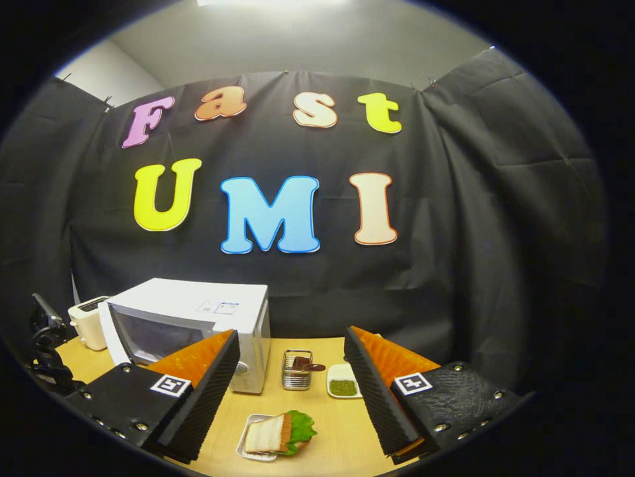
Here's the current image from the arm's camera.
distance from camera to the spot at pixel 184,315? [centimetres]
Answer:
roughly 35.3 centimetres
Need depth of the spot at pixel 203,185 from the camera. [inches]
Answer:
roughly 26.3 inches
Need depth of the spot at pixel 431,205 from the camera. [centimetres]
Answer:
roughly 77.4 centimetres
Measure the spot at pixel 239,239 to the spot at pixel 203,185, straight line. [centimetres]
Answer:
roughly 26.8 centimetres
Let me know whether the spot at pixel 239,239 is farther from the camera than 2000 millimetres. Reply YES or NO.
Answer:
NO
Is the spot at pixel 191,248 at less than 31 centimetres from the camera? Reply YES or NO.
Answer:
NO
